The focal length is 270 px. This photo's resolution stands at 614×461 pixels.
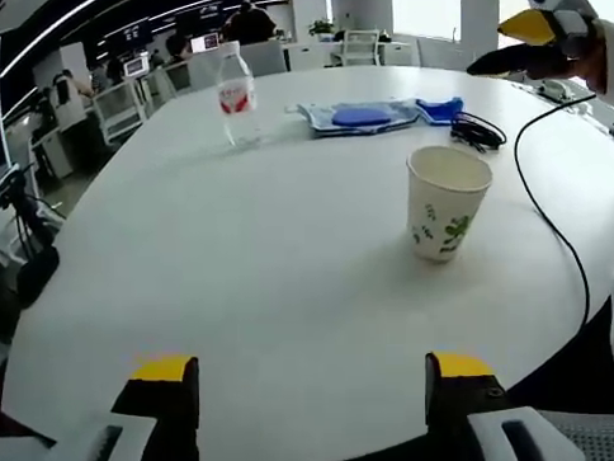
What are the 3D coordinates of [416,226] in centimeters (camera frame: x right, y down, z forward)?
(8.9, -0.4, 20.5)

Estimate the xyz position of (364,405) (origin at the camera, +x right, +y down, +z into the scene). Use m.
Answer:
(0.035, 0.108, 0.137)

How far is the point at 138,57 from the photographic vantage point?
2.314 meters

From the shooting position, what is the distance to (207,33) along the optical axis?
8.277ft

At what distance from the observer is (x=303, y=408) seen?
0.458 ft

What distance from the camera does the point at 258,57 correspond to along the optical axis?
3.308 ft

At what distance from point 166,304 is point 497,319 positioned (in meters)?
0.277

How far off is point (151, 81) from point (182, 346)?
4528mm

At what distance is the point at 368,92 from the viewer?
618mm

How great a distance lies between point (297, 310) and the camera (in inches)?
7.65

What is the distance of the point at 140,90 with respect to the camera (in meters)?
2.556

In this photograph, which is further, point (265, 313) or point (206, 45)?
point (206, 45)

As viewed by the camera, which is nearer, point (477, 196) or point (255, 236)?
point (477, 196)

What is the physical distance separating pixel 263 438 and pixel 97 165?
3.620 meters

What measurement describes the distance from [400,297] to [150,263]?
24.2cm

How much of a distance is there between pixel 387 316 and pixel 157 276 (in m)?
0.211

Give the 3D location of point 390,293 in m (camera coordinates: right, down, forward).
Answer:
(0.064, 0.049, 0.196)

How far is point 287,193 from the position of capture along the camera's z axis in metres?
0.307

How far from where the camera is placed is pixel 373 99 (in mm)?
562

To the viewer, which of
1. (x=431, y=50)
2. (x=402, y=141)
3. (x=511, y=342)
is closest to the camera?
(x=511, y=342)

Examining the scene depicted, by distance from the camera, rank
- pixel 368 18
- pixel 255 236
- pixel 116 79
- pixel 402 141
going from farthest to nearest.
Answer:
pixel 368 18, pixel 116 79, pixel 402 141, pixel 255 236

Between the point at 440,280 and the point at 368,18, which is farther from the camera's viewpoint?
the point at 368,18

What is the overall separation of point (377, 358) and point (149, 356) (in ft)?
0.571
